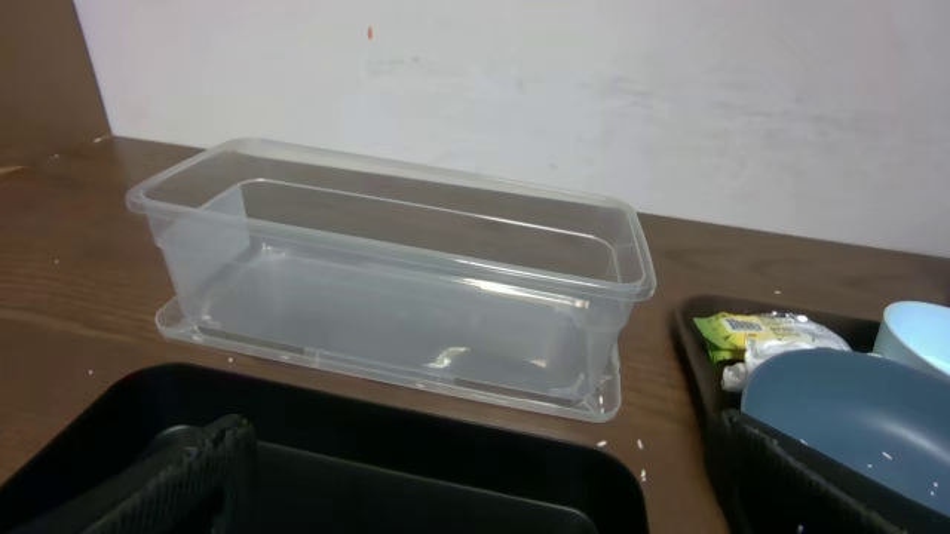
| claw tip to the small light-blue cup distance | 398mm |
